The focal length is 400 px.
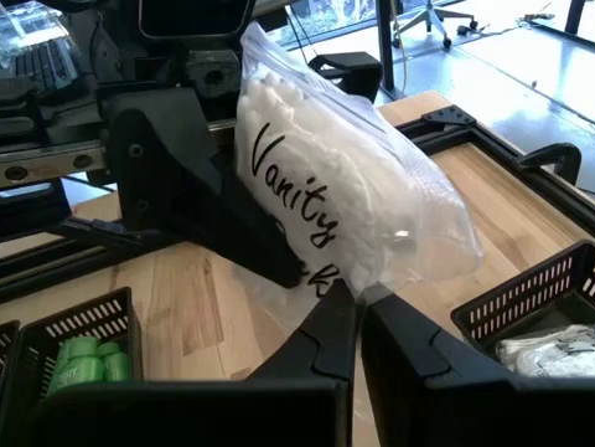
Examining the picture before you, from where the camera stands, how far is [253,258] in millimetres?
136

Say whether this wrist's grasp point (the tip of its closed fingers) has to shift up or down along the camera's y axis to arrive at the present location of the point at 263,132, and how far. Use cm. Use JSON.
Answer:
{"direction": "up", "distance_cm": 4.6}

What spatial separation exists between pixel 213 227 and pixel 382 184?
7.0 centimetres

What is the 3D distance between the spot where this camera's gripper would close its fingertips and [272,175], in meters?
0.044

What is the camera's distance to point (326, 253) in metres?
0.112

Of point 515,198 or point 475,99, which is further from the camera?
point 475,99

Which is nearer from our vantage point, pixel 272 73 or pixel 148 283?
pixel 272 73

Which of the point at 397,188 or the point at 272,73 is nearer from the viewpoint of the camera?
the point at 397,188

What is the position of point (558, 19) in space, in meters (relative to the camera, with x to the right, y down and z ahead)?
(1.944, -1.520, 2.844)

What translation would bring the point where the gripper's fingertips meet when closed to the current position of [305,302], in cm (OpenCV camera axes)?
(-1.5, 0.7, 2.1)

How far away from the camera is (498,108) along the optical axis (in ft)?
7.169

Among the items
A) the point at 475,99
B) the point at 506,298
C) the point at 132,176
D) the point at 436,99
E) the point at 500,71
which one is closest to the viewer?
the point at 132,176

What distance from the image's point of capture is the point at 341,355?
0.063m

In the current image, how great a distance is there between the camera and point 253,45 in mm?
139

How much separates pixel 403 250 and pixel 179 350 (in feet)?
1.248

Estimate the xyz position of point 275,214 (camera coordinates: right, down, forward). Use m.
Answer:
(-0.007, -0.003, 0.127)

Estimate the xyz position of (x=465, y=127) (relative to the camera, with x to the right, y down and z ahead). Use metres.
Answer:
(0.249, -0.142, 0.578)

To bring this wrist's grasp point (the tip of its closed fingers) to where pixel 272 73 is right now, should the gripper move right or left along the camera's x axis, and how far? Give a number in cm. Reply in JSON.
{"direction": "left", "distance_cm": 2.5}

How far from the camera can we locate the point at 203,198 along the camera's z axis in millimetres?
141

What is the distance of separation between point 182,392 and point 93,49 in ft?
0.681

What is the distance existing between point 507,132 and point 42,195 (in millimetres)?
2249

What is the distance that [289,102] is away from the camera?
11.8 cm

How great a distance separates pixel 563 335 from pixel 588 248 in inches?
3.45

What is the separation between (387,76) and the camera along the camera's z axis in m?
2.541

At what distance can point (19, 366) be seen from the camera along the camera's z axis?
15.13 inches

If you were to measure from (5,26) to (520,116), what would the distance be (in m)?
3.464

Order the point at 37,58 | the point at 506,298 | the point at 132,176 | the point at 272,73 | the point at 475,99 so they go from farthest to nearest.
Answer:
the point at 475,99 > the point at 37,58 > the point at 506,298 > the point at 132,176 > the point at 272,73
